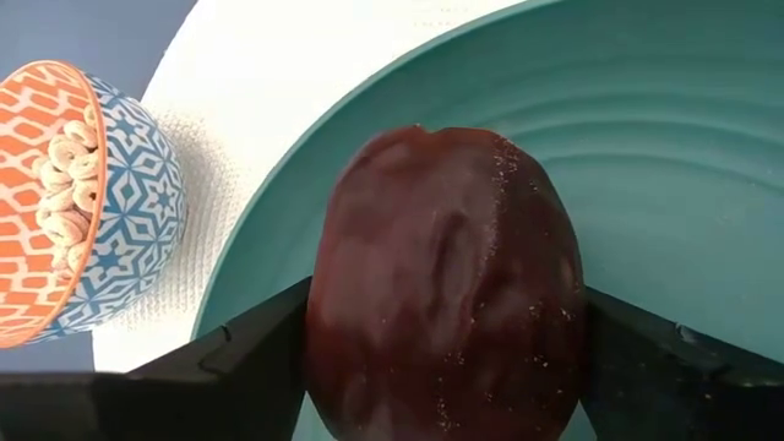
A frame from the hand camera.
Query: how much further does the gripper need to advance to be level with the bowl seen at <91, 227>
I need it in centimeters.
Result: 3.1cm.
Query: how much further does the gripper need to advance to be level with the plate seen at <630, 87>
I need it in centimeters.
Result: 1.9cm.
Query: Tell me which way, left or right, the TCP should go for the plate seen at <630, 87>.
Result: Right.
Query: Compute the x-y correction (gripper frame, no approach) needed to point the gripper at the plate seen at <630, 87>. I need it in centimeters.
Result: Right 5.3cm; up 5.3cm.
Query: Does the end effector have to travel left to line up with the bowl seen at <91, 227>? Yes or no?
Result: Yes.
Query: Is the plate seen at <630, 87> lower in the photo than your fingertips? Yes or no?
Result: No.
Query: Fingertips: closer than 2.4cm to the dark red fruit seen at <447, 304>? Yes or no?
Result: No.
